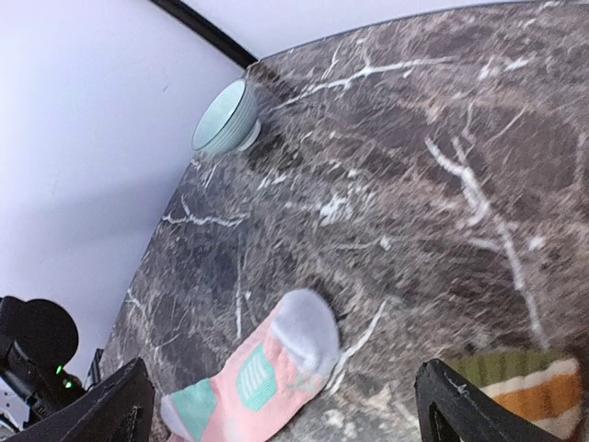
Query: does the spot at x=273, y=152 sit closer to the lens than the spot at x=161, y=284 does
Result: Yep.
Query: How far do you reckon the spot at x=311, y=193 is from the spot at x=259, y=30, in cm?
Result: 41.0 centimeters.
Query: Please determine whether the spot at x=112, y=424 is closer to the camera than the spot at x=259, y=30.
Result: Yep.
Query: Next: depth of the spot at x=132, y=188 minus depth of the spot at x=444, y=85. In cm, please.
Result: 34.2 centimeters.
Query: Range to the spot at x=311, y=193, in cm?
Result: 28.4 centimeters.
